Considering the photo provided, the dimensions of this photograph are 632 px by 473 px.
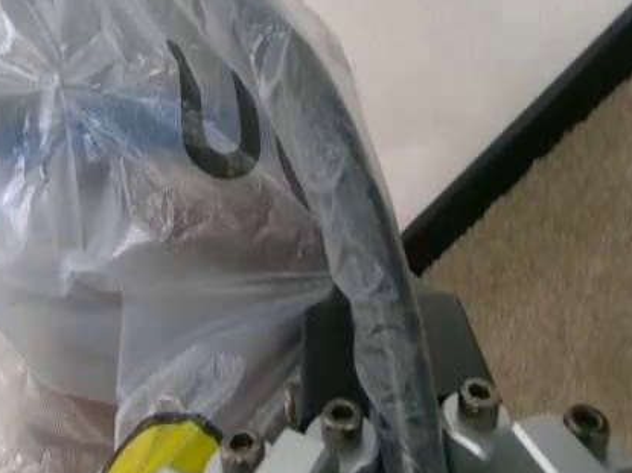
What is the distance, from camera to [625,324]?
0.39 m

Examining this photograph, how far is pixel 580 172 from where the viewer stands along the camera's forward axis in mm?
462

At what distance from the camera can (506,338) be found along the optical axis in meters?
0.44

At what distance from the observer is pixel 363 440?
0.09 m

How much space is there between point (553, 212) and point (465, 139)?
3.89 inches

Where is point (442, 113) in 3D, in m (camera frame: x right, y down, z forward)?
(0.111, -0.081, 0.442)

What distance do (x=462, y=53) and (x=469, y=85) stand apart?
0.03 m

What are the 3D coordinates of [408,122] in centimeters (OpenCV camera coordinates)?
(8.1, -7.4, 43.9)

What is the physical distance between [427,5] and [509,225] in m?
0.19

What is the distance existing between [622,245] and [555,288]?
0.06 meters

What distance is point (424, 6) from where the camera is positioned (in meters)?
0.39

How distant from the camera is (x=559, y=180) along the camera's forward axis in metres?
0.47

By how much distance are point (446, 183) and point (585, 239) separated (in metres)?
0.13

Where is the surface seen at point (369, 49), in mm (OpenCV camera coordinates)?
(42, -110, 398)

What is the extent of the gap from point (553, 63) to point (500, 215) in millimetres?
115

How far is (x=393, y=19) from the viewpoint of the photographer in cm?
39.1

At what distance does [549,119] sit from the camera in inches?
18.42

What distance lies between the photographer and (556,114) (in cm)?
46.8
